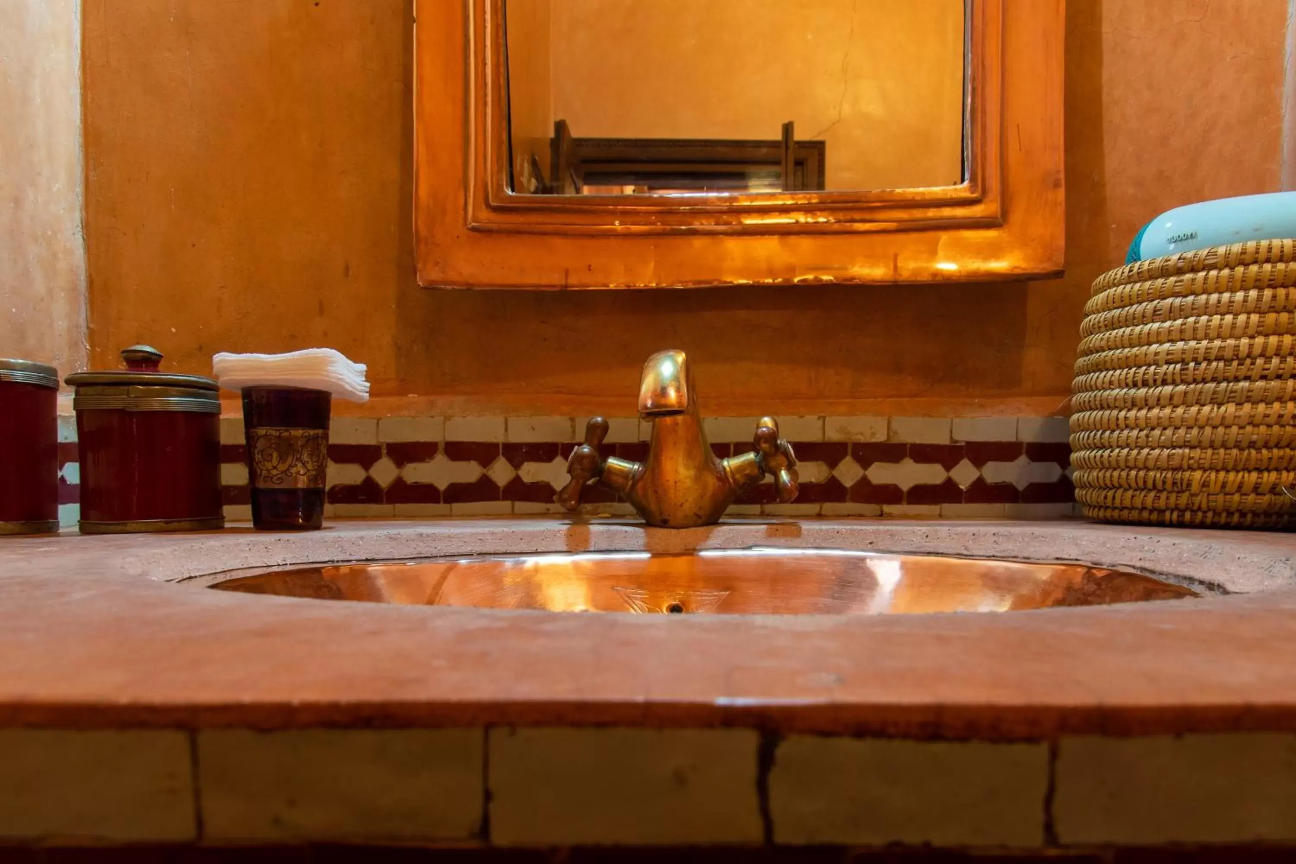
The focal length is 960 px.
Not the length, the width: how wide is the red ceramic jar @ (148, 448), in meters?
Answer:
0.101 m
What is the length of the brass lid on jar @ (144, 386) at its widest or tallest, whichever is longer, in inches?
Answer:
4.3 in
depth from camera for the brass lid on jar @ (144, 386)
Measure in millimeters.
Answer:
688 mm
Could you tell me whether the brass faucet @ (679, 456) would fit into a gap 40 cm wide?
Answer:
Yes
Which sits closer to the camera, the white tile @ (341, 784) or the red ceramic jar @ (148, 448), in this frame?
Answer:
The white tile
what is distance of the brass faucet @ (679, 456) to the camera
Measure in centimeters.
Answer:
72.4 cm
